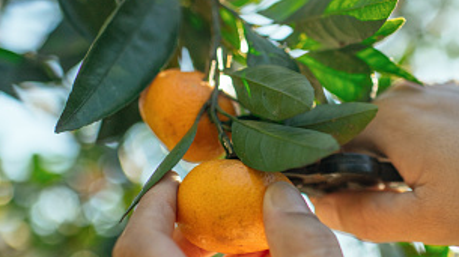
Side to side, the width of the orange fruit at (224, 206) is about 51mm.
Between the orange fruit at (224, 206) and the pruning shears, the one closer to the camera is the orange fruit.
